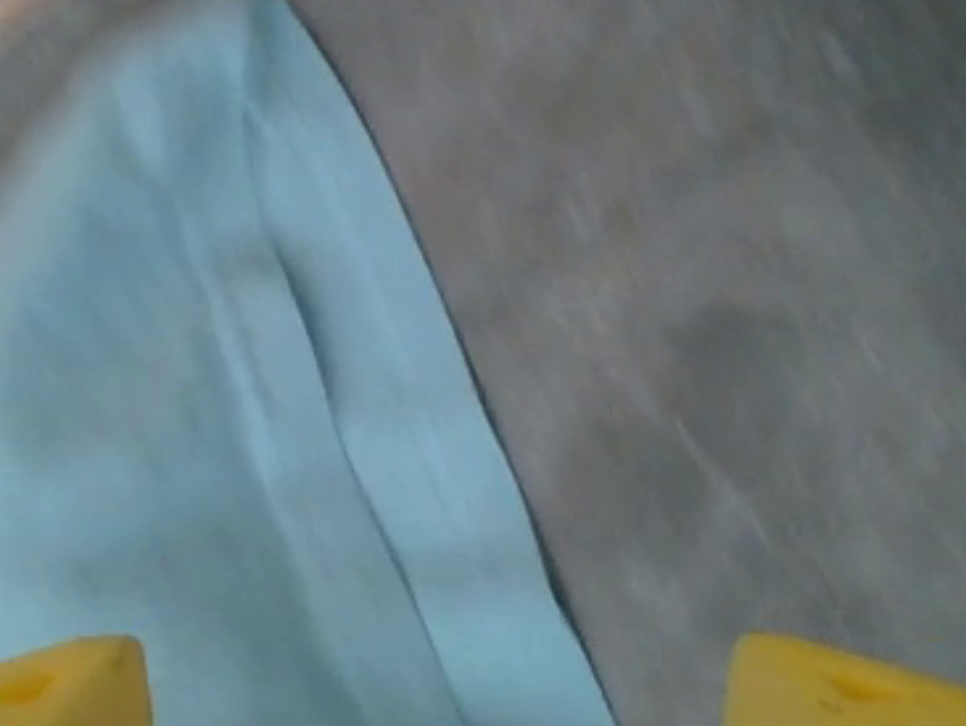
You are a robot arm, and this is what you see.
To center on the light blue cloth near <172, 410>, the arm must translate left.
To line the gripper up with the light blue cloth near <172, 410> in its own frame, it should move 6.7 centimeters to the left and 7.0 centimeters down.
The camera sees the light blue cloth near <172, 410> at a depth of 26.5 centimeters.
